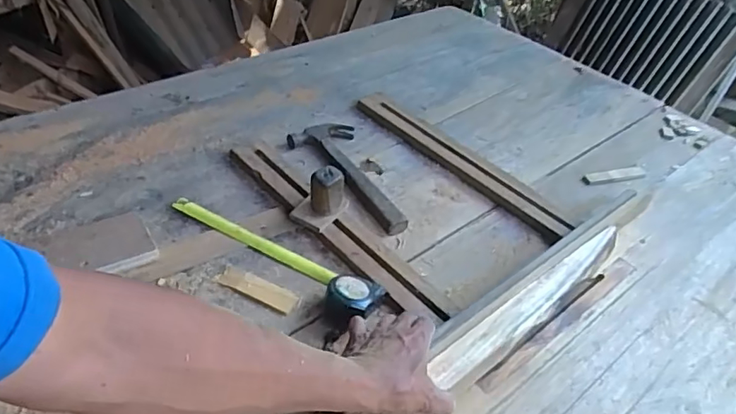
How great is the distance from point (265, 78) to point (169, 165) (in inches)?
13.95

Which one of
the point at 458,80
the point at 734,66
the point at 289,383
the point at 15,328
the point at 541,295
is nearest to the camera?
the point at 15,328

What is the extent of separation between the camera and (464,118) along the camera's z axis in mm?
1023

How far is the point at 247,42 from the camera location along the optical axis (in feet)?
8.366

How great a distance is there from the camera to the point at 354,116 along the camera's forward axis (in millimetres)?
999

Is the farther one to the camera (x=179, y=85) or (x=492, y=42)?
(x=492, y=42)

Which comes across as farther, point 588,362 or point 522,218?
point 522,218

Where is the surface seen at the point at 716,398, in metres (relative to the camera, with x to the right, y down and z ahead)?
(0.394, 0.217, 0.632)

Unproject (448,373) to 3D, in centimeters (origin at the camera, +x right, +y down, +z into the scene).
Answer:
(8.0, 16.6, 54.7)

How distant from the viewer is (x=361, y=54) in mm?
1203

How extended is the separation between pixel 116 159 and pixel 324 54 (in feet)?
1.698

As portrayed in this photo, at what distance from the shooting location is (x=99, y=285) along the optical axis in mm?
301

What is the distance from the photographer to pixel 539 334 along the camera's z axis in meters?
0.663

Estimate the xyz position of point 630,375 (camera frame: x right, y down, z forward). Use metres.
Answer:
(0.302, 0.194, 0.640)

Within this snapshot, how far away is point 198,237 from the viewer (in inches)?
28.52

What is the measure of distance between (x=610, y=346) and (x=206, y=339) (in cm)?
51.8

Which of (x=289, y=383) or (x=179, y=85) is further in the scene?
(x=179, y=85)

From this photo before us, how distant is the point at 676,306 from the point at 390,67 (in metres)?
0.712

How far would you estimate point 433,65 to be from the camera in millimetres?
1207

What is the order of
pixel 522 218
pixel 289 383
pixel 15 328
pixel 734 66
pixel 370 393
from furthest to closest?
pixel 734 66 → pixel 522 218 → pixel 370 393 → pixel 289 383 → pixel 15 328

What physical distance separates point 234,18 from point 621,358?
7.855 feet

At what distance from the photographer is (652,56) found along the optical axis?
199.1 centimetres

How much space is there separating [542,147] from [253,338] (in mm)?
747
